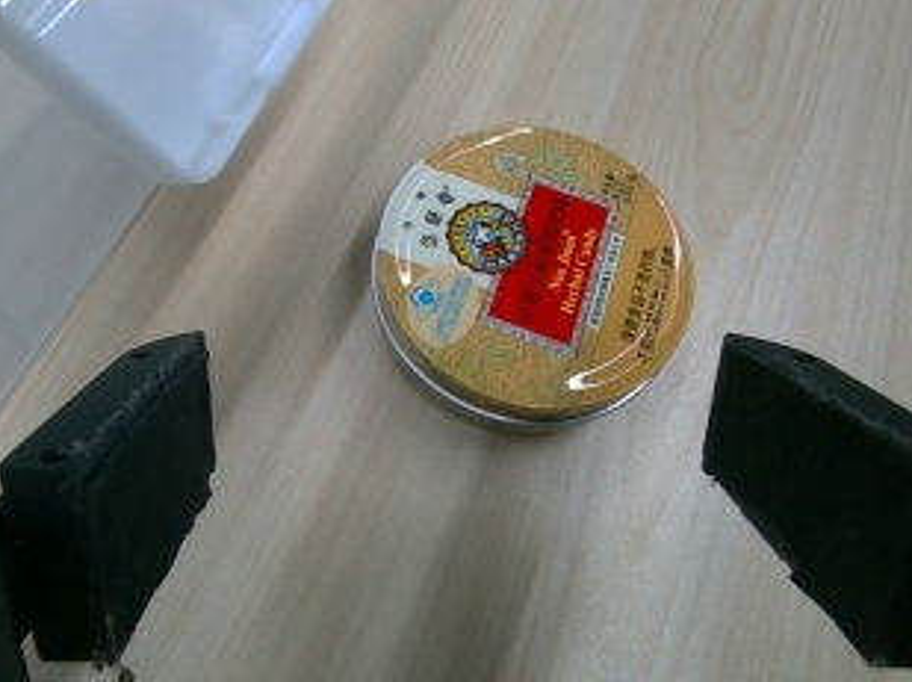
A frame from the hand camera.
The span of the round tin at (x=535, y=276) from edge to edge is 2.7 in.
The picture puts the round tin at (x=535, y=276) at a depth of 5.4 in.
